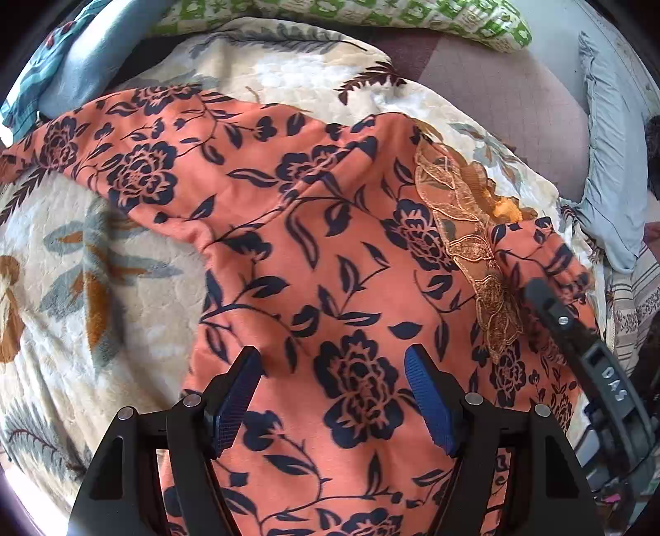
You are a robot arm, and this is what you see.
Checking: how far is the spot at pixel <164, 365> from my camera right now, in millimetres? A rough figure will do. 135 millimetres.
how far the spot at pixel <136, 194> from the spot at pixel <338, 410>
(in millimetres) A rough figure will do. 207 millimetres.
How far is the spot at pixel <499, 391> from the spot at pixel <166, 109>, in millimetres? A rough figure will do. 418 millimetres.
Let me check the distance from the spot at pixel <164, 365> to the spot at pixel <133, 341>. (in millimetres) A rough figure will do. 28 millimetres.
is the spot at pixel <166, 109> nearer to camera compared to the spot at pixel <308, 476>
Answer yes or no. No.
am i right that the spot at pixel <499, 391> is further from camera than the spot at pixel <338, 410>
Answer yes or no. Yes.
